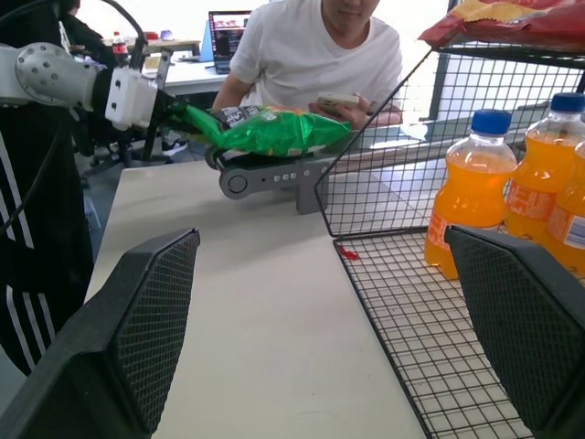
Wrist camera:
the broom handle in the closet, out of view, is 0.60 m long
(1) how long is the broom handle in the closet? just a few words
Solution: 0.60 m
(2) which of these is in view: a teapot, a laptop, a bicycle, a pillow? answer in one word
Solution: laptop
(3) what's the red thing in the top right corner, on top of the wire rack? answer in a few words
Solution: a shiny red packet
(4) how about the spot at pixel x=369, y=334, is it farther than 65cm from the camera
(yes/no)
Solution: no
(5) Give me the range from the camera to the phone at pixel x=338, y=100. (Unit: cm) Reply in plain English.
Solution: The z-distance from the camera to the phone at pixel x=338, y=100 is 76.4cm.
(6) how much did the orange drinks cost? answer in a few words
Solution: can't tell from the photo
